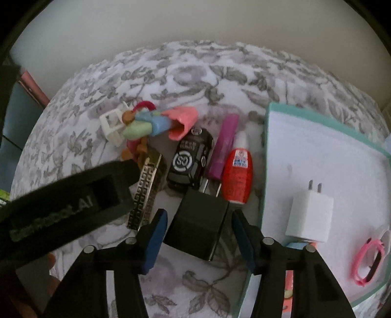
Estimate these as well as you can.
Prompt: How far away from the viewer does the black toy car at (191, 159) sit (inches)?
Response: ~5.3 in.

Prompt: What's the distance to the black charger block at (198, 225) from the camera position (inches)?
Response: ~4.3 in.

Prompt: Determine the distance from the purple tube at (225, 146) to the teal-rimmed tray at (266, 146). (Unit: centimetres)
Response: ~4.2 cm.

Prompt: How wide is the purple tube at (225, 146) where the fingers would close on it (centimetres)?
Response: ~1.8 cm.

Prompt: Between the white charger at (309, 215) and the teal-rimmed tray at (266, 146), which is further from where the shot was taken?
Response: The teal-rimmed tray.

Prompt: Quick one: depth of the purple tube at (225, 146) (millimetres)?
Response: ~148 mm.

